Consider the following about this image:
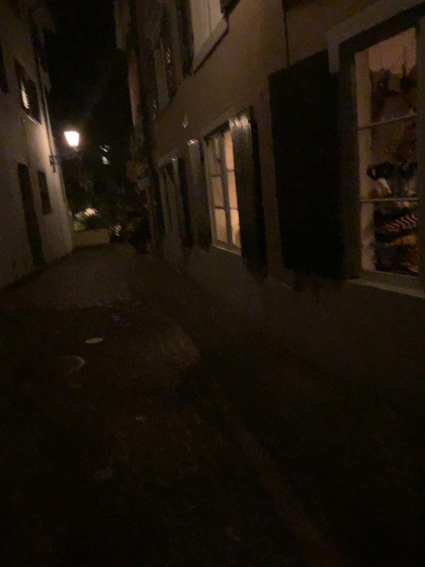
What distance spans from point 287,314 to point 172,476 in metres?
1.98

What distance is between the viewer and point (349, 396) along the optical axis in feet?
10.7

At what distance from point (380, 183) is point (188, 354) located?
2435 millimetres

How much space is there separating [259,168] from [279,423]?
7.66 feet

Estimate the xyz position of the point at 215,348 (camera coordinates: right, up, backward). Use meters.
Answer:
(0.03, -0.71, -4.74)

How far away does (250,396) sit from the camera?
3508 millimetres

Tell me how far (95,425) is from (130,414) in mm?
262

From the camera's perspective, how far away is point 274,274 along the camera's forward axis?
4.30m

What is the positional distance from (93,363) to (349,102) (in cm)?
330

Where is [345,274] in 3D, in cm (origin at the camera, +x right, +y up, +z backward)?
(94, 2, -333)

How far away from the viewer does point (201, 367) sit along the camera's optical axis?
13.9 feet

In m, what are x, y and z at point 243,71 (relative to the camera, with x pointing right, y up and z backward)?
(0.30, 1.92, -4.41)

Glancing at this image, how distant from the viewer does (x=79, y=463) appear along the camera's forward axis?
9.51 ft

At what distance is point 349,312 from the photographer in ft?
10.9

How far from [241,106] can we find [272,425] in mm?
2991

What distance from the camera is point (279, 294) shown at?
14.3 ft

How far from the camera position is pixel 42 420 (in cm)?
354

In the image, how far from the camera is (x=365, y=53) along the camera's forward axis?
3260mm
